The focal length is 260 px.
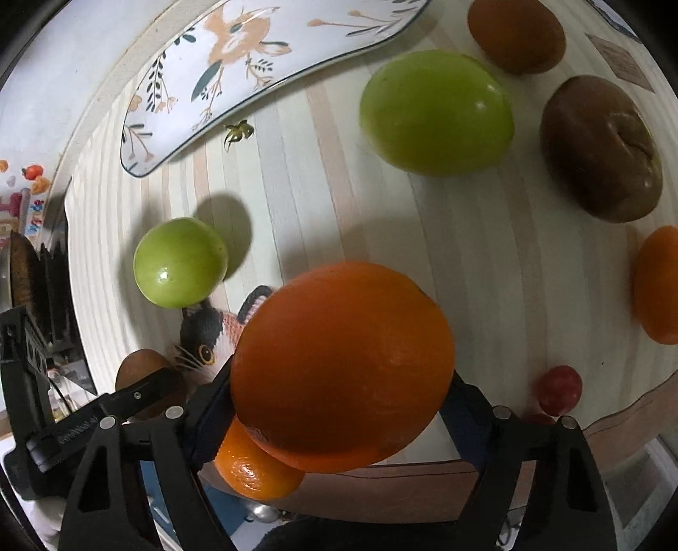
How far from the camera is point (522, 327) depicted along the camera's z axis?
0.304 ft

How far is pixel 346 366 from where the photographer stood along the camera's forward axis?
69 millimetres

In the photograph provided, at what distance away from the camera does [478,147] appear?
0.070 meters

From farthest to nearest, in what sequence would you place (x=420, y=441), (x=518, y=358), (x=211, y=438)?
(x=420, y=441) → (x=518, y=358) → (x=211, y=438)

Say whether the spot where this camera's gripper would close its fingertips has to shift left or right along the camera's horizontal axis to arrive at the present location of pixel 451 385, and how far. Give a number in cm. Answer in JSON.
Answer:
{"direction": "right", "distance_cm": 4.1}

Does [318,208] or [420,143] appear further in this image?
[318,208]

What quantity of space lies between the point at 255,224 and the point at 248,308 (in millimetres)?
46

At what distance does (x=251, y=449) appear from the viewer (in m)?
0.113

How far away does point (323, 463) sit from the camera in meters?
0.074

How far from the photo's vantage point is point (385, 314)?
73 mm

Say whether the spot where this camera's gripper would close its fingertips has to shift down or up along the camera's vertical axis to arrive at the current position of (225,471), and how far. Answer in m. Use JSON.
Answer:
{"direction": "down", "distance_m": 0.067}

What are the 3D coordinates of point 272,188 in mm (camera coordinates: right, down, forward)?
(-33, -51, 124)

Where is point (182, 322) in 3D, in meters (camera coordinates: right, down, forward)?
(-0.109, 0.023, 0.161)

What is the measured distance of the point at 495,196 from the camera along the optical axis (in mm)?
91

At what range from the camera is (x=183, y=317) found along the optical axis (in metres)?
0.159

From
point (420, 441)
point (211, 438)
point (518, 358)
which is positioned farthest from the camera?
point (420, 441)

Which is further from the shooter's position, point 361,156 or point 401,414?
point 361,156

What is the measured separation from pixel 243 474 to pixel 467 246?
15.6cm

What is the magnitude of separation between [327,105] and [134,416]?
22.7 centimetres

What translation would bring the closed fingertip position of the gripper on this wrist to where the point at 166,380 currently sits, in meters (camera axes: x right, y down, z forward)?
(-0.123, 0.029, 0.022)

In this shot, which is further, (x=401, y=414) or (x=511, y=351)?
(x=511, y=351)

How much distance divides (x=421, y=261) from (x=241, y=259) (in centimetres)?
9.2

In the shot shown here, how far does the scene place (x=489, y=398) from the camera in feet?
0.330

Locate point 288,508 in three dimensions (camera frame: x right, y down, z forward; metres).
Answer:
(-0.040, 0.180, 0.156)

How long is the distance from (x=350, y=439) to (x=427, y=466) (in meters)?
0.083

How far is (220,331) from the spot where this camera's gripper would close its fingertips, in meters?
0.075

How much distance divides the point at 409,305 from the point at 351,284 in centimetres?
1.9
